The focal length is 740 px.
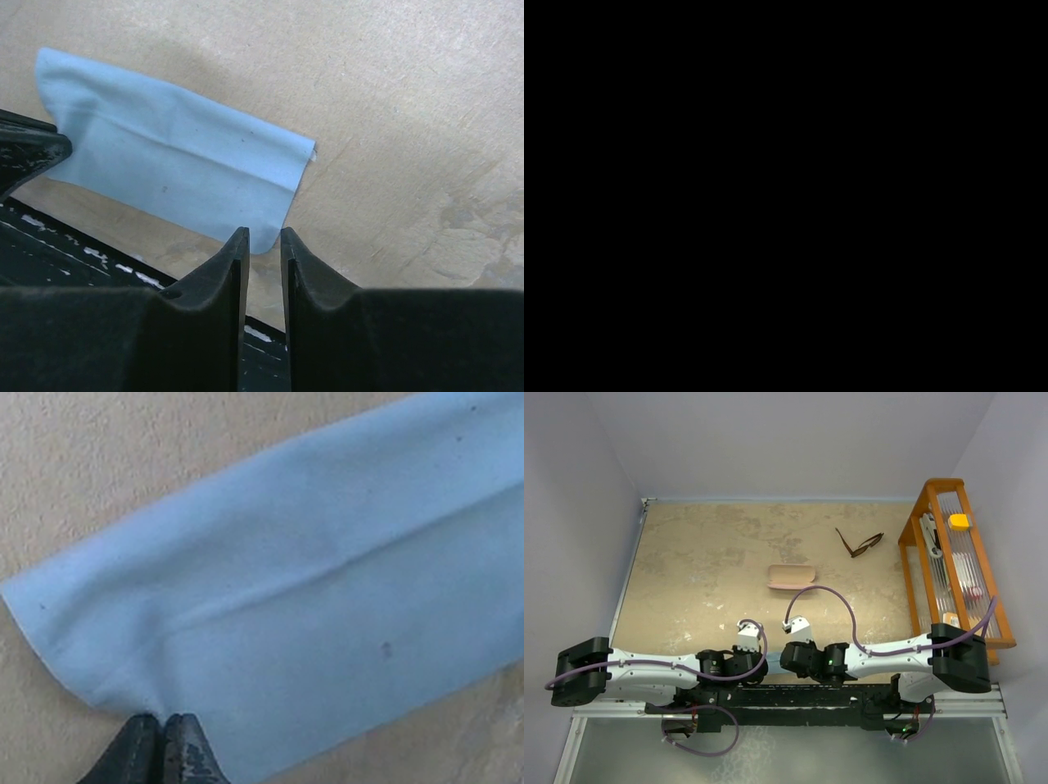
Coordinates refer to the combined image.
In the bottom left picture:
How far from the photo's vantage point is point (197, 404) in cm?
14.9

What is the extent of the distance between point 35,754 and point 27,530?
0.151ft

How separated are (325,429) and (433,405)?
26 mm

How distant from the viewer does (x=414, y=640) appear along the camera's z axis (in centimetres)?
17.2

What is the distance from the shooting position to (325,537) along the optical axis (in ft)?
0.529

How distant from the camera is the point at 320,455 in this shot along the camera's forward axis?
15.8cm

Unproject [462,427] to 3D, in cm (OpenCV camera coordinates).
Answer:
(4.4, -3.5, 16.8)

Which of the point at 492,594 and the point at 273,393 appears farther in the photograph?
the point at 492,594

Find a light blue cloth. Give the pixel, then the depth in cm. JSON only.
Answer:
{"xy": [347, 590], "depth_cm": 16.5}

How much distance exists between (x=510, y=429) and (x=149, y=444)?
0.269ft

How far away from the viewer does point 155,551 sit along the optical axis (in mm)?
148

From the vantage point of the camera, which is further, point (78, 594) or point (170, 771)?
point (78, 594)

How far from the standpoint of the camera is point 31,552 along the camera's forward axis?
14.3cm

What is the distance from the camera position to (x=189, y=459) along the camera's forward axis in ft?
0.493

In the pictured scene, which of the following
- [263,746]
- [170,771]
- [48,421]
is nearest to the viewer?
[170,771]

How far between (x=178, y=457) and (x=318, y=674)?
0.186 feet

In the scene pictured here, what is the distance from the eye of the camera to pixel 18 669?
5.70 inches

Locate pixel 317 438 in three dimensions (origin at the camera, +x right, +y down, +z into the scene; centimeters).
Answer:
(1.1, -3.1, 15.7)
